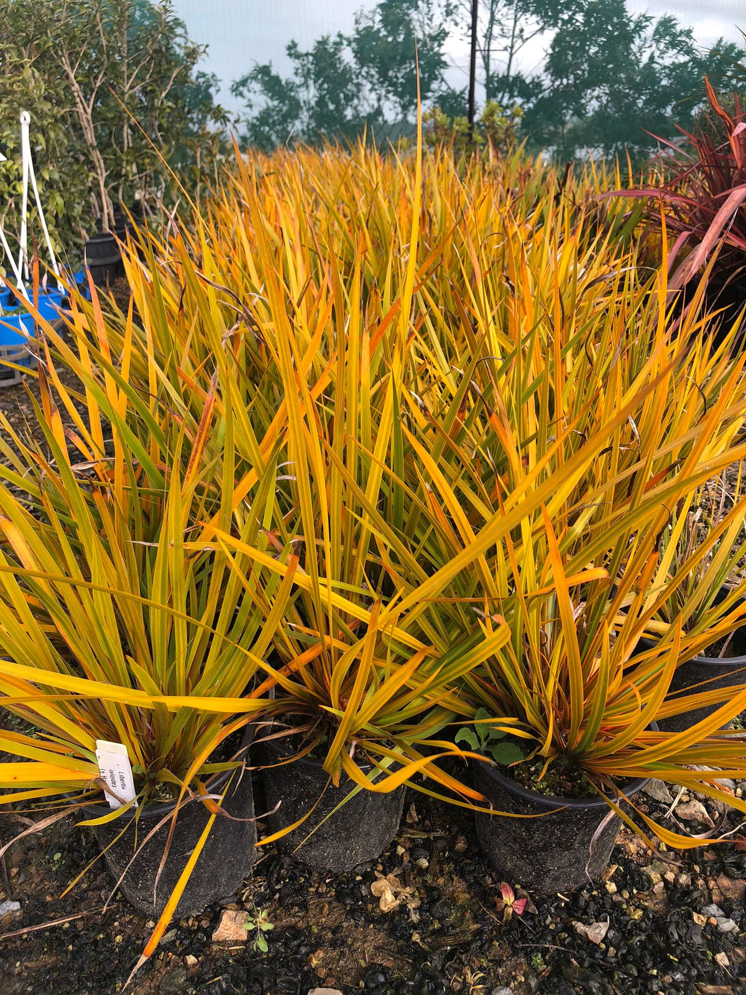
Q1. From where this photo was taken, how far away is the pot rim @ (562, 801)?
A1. Looks like 82.1 centimetres.

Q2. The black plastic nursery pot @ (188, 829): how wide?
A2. About 16.1 centimetres, judging by the image.

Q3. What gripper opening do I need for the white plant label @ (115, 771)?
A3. 2.9 centimetres or so.

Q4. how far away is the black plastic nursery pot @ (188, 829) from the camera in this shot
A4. The depth is 83.5 centimetres.

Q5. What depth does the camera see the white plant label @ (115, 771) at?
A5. About 75.6 centimetres from the camera.

